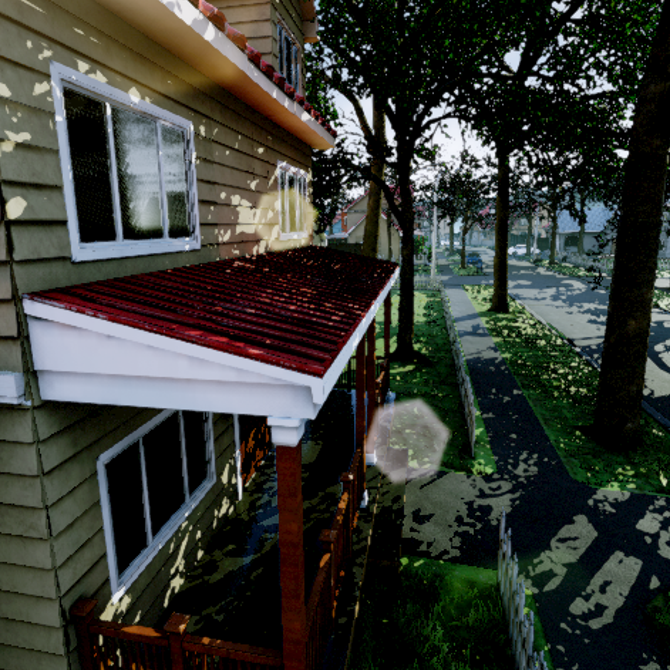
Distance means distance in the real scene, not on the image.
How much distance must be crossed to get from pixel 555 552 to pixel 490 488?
5.23 feet

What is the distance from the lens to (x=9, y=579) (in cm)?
355

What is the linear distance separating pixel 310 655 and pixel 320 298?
3.12 meters

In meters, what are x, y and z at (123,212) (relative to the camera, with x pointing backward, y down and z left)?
(-4.02, -1.10, 1.89)

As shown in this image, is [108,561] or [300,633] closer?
[300,633]

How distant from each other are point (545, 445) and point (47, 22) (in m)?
9.94

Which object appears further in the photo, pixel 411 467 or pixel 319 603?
pixel 411 467

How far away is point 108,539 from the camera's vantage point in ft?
13.1

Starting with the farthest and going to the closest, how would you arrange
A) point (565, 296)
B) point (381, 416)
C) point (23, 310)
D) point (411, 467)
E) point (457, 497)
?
point (565, 296)
point (381, 416)
point (411, 467)
point (457, 497)
point (23, 310)

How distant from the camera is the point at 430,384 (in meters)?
12.7

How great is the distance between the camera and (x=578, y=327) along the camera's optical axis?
66.7 ft

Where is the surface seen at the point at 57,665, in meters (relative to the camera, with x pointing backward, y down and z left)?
(-3.66, 2.54, 2.15)

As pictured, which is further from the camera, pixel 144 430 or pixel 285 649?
pixel 144 430

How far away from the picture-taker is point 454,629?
5193 millimetres

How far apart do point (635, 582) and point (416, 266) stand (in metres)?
44.0

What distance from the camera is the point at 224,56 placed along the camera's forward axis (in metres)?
4.63

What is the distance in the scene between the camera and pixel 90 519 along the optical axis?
149 inches

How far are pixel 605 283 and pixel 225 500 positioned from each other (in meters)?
36.9

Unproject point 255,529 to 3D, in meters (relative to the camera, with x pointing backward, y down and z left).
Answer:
(-6.18, 2.57, 1.06)

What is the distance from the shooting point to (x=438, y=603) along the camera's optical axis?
5.46 meters

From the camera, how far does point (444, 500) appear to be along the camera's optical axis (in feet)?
24.7

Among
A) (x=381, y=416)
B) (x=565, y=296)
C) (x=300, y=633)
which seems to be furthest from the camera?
(x=565, y=296)

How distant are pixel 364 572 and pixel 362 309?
334 cm
